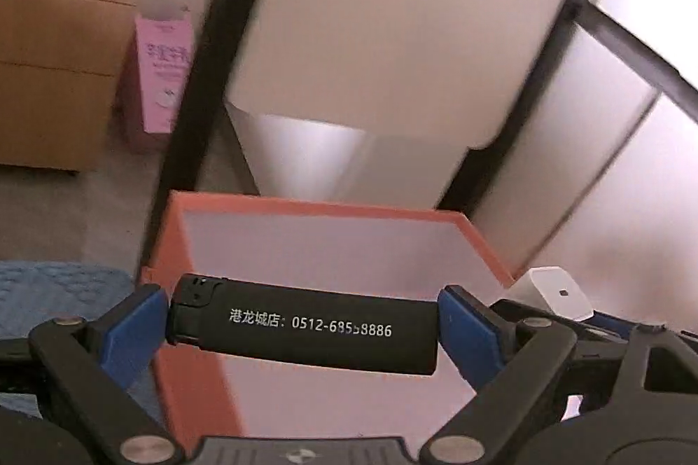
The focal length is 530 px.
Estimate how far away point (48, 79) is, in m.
0.854
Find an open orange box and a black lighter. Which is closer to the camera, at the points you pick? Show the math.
Open orange box: at (191, 382), depth: about 30.8 cm
Black lighter: at (304, 326), depth: about 14.2 cm
Depths: 14.2 < 30.8
Closer: black lighter
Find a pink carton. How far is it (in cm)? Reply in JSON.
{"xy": [162, 68], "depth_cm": 116.6}
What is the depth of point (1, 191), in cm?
92.4
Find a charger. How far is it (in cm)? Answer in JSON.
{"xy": [556, 292], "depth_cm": 18.4}
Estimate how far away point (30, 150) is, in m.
0.938
